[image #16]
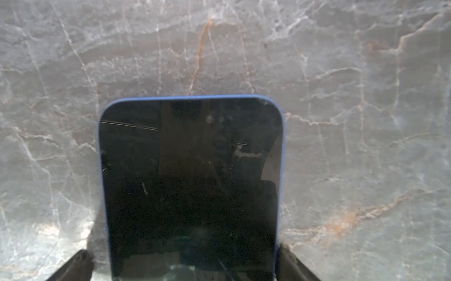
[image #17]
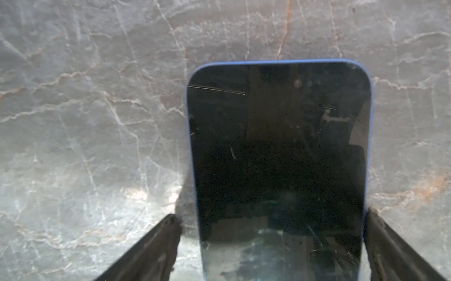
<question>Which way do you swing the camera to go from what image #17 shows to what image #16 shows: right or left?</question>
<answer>right</answer>
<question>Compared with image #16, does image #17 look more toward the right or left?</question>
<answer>left</answer>
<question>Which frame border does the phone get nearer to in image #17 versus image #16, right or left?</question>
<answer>right</answer>
